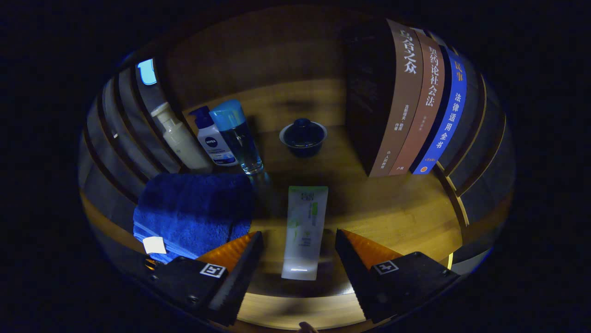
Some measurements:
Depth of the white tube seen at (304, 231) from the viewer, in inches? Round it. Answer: Roughly 6 inches from the viewpoint.
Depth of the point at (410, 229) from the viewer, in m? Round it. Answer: Roughly 0.15 meters from the viewpoint.
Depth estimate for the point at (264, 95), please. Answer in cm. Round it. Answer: Around 26 centimeters.
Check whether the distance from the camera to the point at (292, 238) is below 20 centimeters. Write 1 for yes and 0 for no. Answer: 1
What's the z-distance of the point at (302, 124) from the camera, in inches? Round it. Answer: 9 inches from the camera.
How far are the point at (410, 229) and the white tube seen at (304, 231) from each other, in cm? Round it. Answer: 14 centimeters
